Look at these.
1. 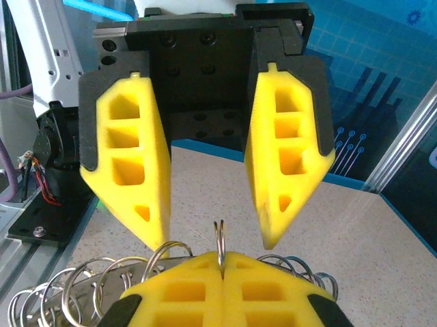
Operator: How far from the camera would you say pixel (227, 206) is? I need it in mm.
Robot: around 516 mm
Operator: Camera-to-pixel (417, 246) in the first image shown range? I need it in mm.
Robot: around 597 mm
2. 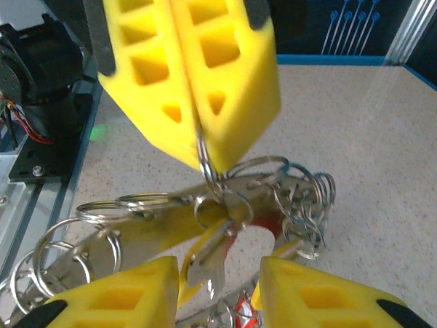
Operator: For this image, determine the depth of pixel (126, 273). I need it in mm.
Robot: around 77 mm
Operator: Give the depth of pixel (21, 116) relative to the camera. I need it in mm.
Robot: around 357 mm
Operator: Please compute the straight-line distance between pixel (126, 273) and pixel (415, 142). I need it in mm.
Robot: around 540 mm
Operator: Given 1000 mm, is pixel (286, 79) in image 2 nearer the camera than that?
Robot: yes
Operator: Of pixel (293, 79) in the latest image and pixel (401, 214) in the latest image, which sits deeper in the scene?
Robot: pixel (293, 79) in the latest image
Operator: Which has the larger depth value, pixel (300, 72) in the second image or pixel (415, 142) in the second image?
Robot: pixel (300, 72) in the second image
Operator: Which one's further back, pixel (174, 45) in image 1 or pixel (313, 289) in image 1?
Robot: pixel (174, 45) in image 1
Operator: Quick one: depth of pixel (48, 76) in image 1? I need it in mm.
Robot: around 307 mm
